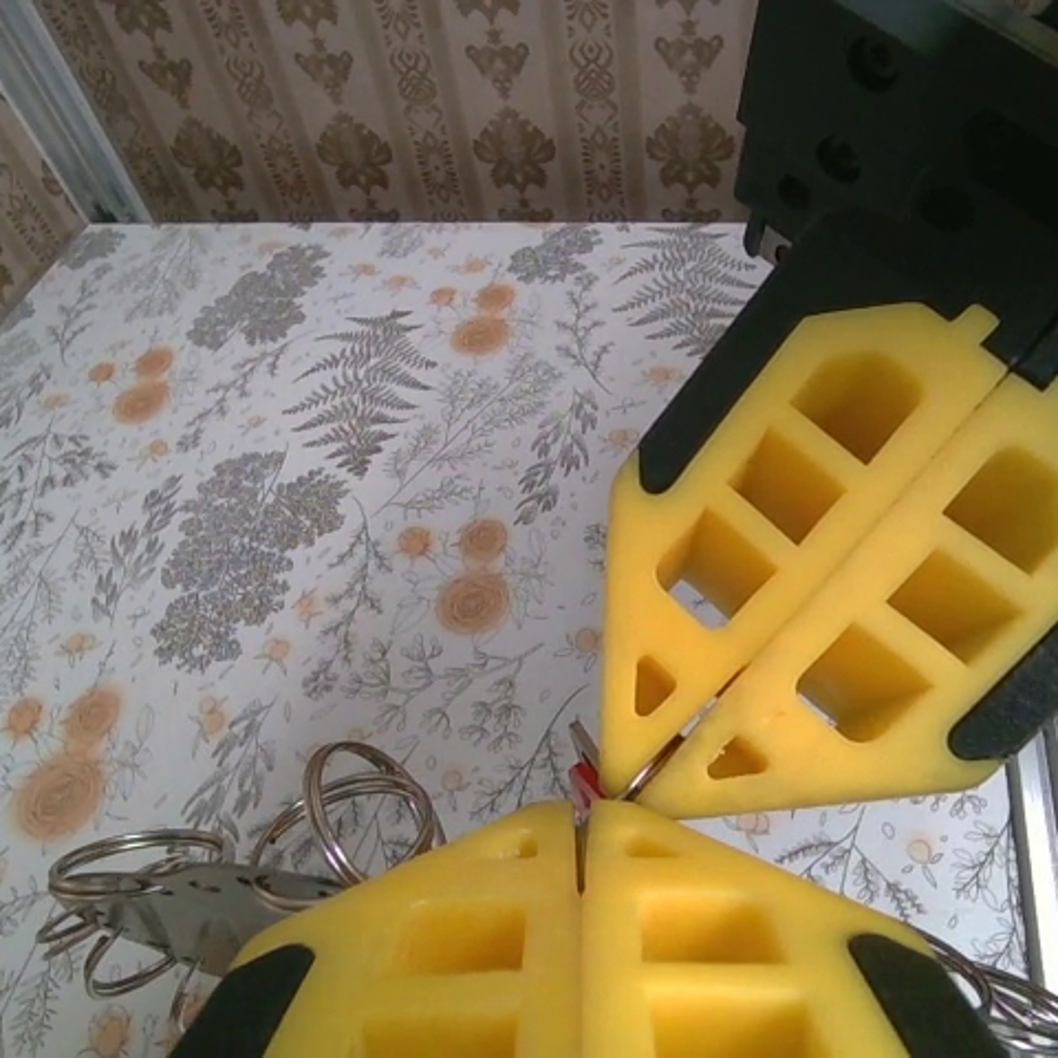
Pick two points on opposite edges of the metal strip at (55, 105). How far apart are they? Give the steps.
True size ≈ 5.6 cm
Endpoints: (24, 125), (80, 90)
Size in the image = √((80 - 24)² + (125 - 90)²) = 66 px
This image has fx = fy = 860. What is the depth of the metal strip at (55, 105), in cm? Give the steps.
Distance = focal length · true size / size in the image = 860 · 5.6 / 66 = 73.0 cm
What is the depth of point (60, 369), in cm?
62.7
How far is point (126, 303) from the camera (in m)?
0.669
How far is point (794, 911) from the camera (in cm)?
6.7
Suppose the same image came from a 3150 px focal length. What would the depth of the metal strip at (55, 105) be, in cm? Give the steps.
Distance = focal length · true size / size in the image = 3150 · 5.6 / 66 = 267.3 cm
